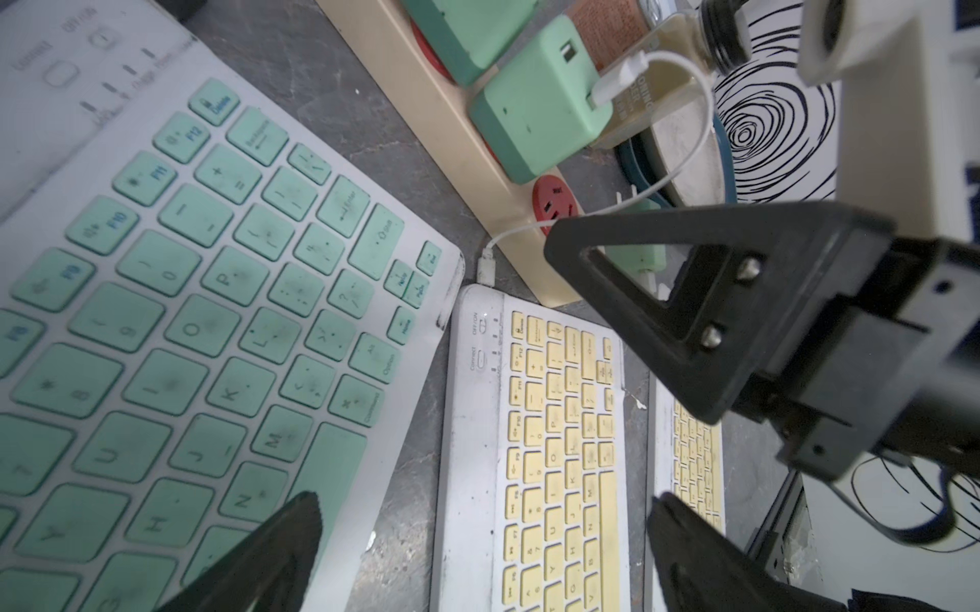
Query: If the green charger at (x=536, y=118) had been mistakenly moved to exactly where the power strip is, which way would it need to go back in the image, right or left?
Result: Right.
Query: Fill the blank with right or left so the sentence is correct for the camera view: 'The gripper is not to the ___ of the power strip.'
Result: Left.
